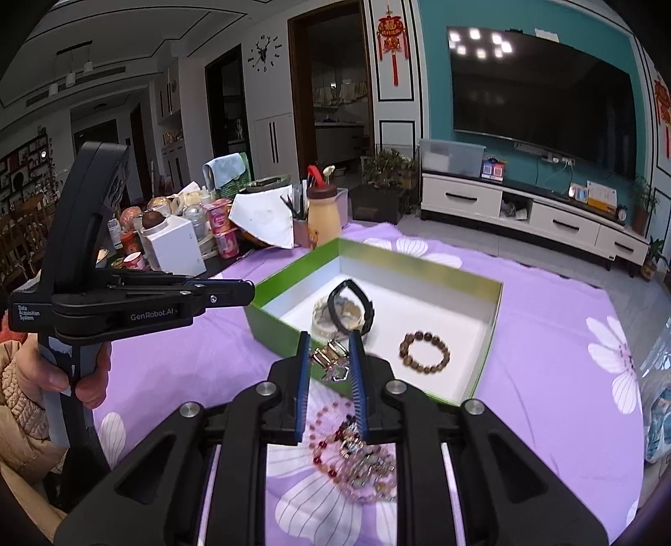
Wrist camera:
- Is pixel column 291, row 302 nearer to the camera than the small gold ornament at column 328, row 357, or the other way round? Answer in a sentence.
- The small gold ornament at column 328, row 357 and pixel column 291, row 302 differ in depth, and the closer of them is the small gold ornament at column 328, row 357.
- Is the purple cloth at column 545, row 336 nearer to the camera than pixel column 407, row 172, or the other way round? Answer in a sentence.
- Pixel column 407, row 172 and the purple cloth at column 545, row 336 differ in depth, and the closer of them is the purple cloth at column 545, row 336.
- Is pixel column 416, row 263 nearer to the camera than pixel column 415, row 226, or the other way round? Answer in a sentence.
- Pixel column 415, row 226 and pixel column 416, row 263 differ in depth, and the closer of them is pixel column 416, row 263.
- Is pixel column 348, row 477 nearer to the camera than pixel column 179, row 397, or the other way round? Answer in a sentence.
- Pixel column 179, row 397 and pixel column 348, row 477 differ in depth, and the closer of them is pixel column 348, row 477.
- depth of pixel column 136, row 322
[cm] Answer in a sentence.
- The camera is separated from pixel column 136, row 322 by 10.1 cm.
